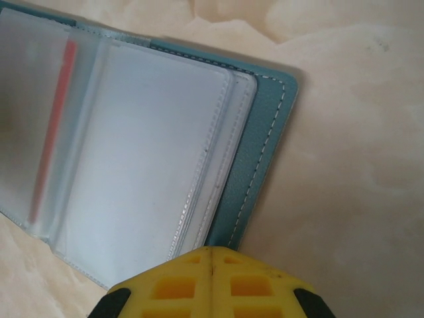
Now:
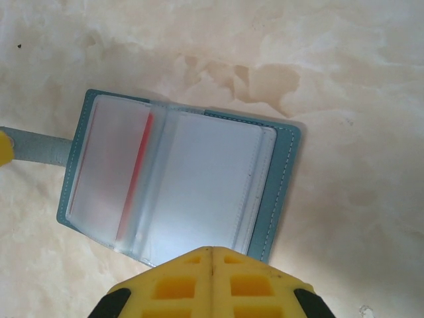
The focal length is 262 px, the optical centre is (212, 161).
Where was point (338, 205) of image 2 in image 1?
[355, 186]
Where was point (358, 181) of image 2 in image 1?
[392, 147]
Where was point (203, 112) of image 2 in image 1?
[149, 45]
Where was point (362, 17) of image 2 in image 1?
out of view
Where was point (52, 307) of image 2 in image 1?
out of view
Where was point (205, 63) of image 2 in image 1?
out of view
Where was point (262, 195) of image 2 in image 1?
[234, 169]
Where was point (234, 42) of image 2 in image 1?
out of view
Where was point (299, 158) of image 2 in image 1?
[294, 110]
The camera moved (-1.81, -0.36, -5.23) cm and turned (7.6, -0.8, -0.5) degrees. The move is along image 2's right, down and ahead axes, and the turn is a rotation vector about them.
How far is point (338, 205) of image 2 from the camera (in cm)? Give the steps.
Match in image 1: (355, 186)
Lens distortion: small
With the camera's turn undone = (355, 186) rotated by (-7.6, 0.8, 0.5) degrees = (363, 223)
Parallax in x = 363 − 338 = 25 px
Pixels from centre = 363 − 212 = 151 px
Depth = (focal length × move right − pixels from centre × move ahead) / parallax = (262 × (-1.81) − 151 × (-5.23)) / 25 = (-474.22 − (-789.73)) / 25 = 315.51 / 25 = 12.6 cm
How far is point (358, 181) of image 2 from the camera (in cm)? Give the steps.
Match in image 1: (392, 147)
Lens distortion: small
With the camera's turn undone = (392, 147) rotated by (-7.6, 0.8, 0.5) degrees = (398, 183)
Parallax in x = 398 − 358 = 40 px
Pixels from centre = 398 − 212 = 186 px
Depth = (focal length × move right − pixels from centre × move ahead) / parallax = (262 × (-1.81) − 186 × (-5.23)) / 40 = (-474.22 − (-972.78)) / 40 = 498.56 / 40 = 12.5 cm
